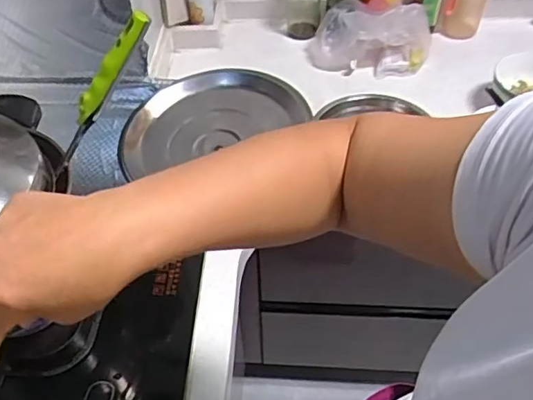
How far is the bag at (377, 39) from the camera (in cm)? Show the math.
Opposite edges: (308, 44), (429, 52)
Actual size ~ 27.3 cm
Size in pixels = sqrt((429 - 308)**2 + (52 - 44)**2) = 121 px
Focal length ~ 540 px
Distance from the camera = focal length * actual size / size in pixels = 540 * 27.3 / 121 = 121.8 cm
